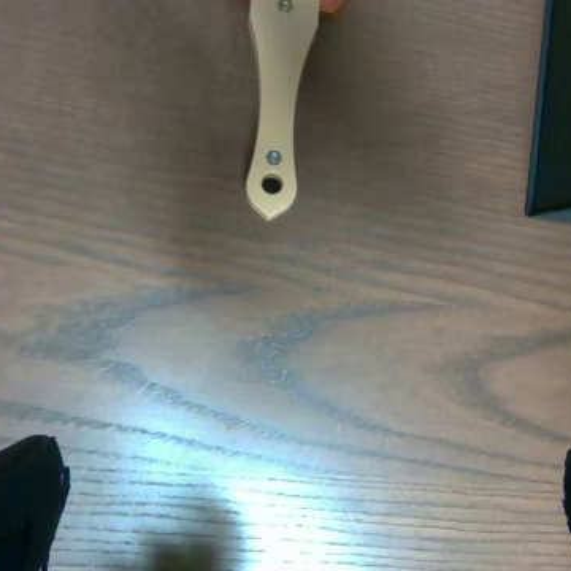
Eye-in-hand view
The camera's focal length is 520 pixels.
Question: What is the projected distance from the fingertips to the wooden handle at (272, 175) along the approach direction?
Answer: ~178 mm

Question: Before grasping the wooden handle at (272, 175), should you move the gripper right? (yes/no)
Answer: No

